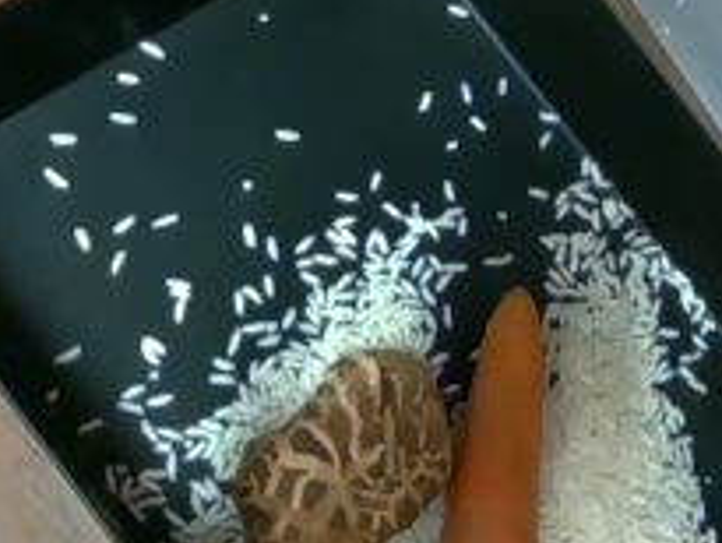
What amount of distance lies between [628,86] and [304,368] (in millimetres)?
122

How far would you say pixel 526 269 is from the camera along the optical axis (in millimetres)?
326

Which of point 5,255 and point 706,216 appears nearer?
point 5,255

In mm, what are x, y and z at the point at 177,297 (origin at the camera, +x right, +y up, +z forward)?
(-47, -7, 300)

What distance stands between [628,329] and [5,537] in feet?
0.58

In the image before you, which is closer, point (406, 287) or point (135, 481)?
point (135, 481)

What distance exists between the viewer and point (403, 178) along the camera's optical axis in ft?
1.06

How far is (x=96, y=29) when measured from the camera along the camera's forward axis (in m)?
0.30

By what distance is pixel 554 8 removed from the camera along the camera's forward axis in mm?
327

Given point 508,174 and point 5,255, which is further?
point 508,174

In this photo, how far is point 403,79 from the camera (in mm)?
333

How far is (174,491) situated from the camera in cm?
28.7

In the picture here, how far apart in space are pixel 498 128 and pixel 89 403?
0.458 ft

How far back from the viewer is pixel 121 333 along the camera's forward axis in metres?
0.29

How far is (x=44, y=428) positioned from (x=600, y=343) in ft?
0.50

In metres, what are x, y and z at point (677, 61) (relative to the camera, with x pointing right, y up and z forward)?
(0.103, 0.068, 0.362)

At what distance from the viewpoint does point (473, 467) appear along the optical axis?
29.0 centimetres

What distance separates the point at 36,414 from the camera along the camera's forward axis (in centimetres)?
28.5

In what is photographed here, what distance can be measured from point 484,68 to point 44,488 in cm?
17.0

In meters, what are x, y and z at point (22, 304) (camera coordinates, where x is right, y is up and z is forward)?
(-0.084, -0.008, 0.291)

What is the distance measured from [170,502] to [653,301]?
149 mm
